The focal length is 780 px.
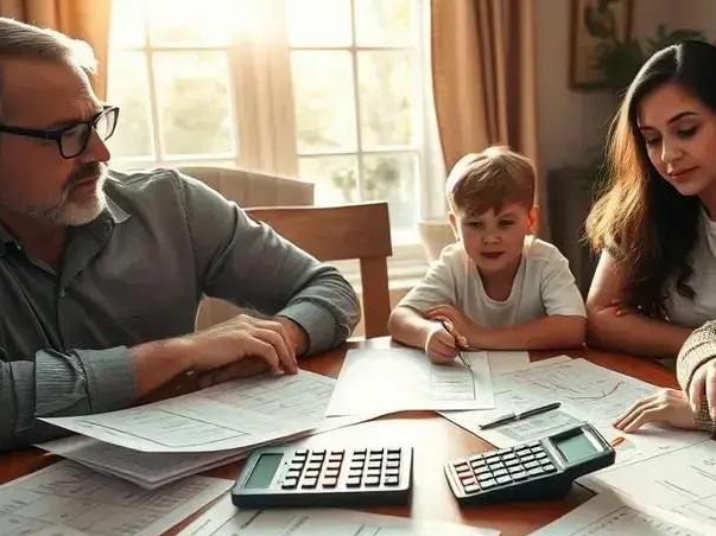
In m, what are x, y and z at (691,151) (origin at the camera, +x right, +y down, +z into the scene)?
(0.64, -0.22, 1.43)

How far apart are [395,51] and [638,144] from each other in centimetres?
181

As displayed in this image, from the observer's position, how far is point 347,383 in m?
1.23

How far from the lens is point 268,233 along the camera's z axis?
5.29 feet

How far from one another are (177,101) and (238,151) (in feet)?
0.93

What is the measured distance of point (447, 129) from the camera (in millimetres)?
3036

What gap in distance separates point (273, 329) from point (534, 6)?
2284 mm

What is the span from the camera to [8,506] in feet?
2.93

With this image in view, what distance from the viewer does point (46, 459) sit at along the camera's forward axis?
1.02 metres

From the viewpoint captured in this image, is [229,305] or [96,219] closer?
[96,219]

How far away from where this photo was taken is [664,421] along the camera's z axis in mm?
966

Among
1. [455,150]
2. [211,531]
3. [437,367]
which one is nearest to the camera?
[211,531]

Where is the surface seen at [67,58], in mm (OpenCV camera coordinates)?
(-465, -339, 1377)

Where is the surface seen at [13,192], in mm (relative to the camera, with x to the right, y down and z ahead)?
(-543, -119, 1360)

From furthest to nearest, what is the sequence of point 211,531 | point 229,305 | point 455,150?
point 455,150
point 229,305
point 211,531

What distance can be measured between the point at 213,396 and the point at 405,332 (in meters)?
0.40

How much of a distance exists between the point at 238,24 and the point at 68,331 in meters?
1.89

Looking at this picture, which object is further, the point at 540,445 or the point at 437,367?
the point at 437,367

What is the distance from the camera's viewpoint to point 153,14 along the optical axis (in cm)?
304

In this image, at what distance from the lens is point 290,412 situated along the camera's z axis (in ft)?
3.59

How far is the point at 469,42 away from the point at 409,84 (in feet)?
1.18

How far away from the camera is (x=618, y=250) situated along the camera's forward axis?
5.20 feet
